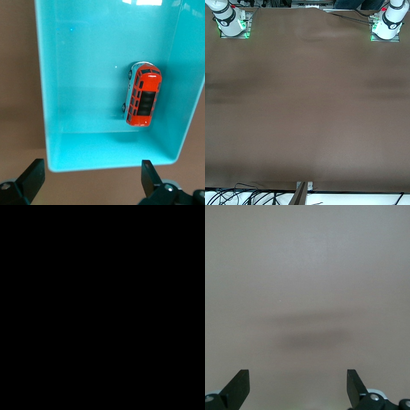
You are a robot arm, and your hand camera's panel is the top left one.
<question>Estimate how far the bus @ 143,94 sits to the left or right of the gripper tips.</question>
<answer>Right by 82 mm</answer>
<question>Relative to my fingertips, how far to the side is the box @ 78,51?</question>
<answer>Left by 35 mm</answer>
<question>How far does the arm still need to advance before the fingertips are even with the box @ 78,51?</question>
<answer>148 mm</answer>
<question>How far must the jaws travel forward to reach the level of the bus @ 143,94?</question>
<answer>143 mm</answer>
